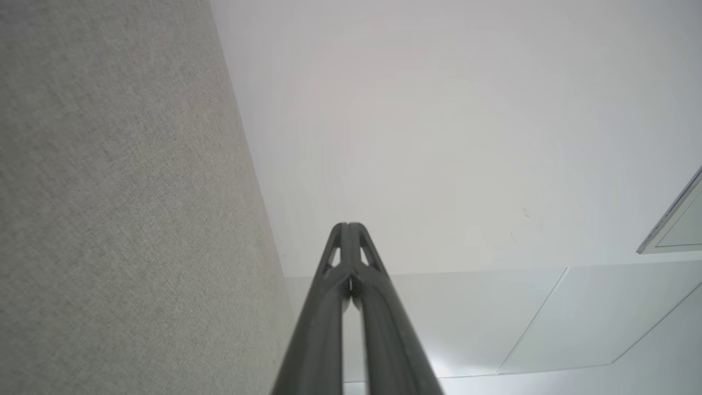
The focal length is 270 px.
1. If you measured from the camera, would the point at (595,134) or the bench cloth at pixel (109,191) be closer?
the bench cloth at pixel (109,191)
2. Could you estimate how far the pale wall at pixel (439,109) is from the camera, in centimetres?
roughly 49.9 centimetres
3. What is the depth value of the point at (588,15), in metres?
roughly 0.402 metres
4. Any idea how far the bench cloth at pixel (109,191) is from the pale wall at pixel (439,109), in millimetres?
roughly 486 millimetres
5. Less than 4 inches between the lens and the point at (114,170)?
nope
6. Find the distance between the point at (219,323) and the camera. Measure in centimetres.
roughly 27.3 centimetres
